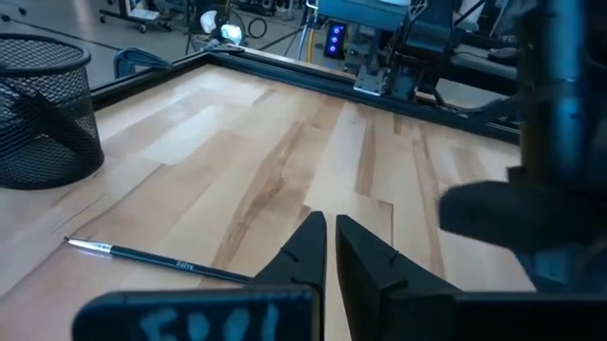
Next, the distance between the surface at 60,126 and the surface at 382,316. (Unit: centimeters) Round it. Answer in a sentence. The vector from the surface at 60,126 to the surface at 382,316 has a length of 28 centimeters.
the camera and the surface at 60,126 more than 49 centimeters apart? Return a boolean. False
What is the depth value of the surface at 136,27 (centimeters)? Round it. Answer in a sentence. The range from the camera to the surface at 136,27 is 355 centimeters.
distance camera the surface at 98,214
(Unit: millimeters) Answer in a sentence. The camera is separated from the surface at 98,214 by 235 millimeters.
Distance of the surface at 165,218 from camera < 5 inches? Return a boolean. False
